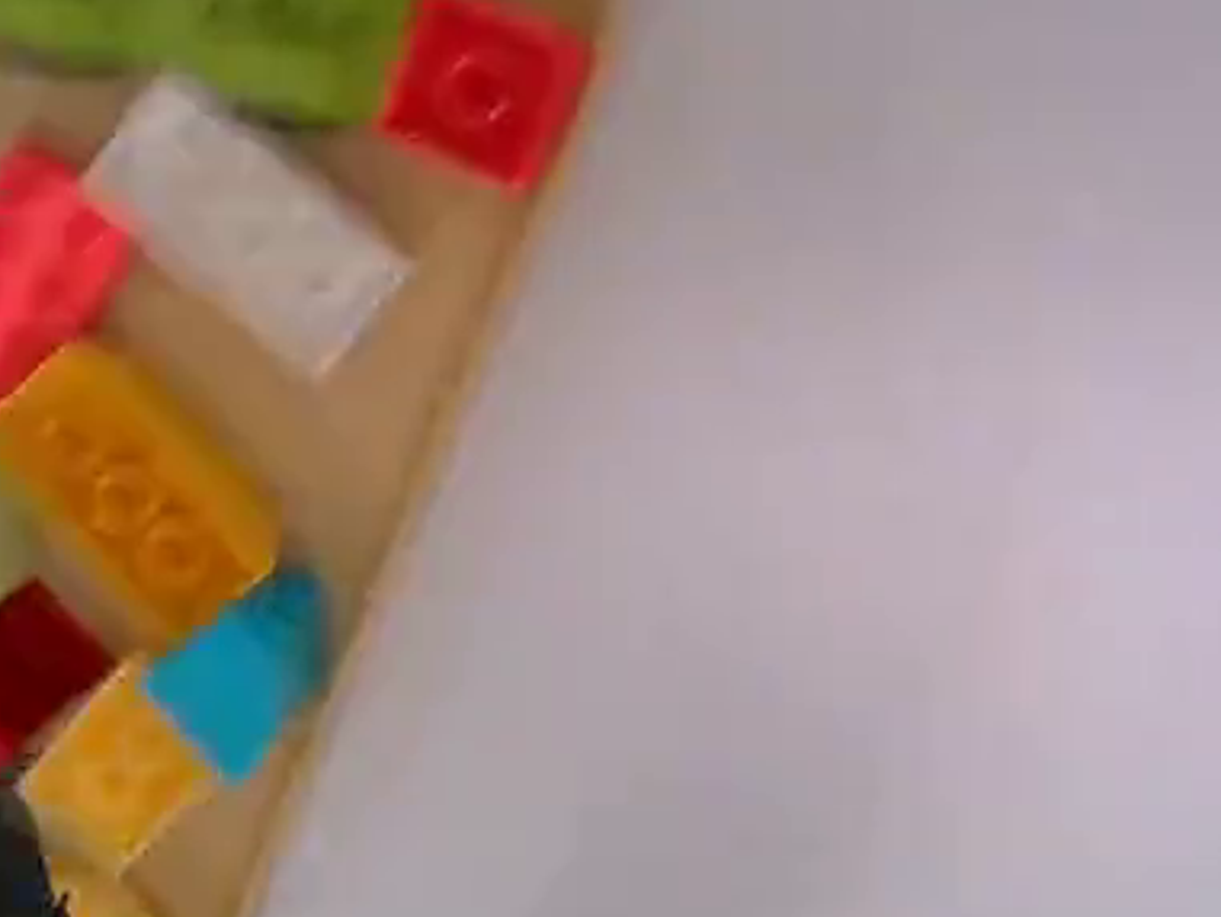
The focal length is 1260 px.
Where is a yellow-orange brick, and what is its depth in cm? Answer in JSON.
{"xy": [132, 485], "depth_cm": 27.0}
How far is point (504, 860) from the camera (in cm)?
31.4
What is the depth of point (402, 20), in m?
0.241
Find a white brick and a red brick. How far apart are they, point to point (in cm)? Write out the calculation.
White brick: at (248, 222), depth ≈ 26.2 cm
Red brick: at (485, 84), depth ≈ 24.3 cm
Offset in the image plane ≈ 5.8 cm
Depth offset = 26.2 − 24.3 = 1.9 cm
Total distance = √(offset in the image plane² + depth offset²) = √(5.8² + 1.9²) = 6.1 cm
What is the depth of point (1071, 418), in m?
0.274
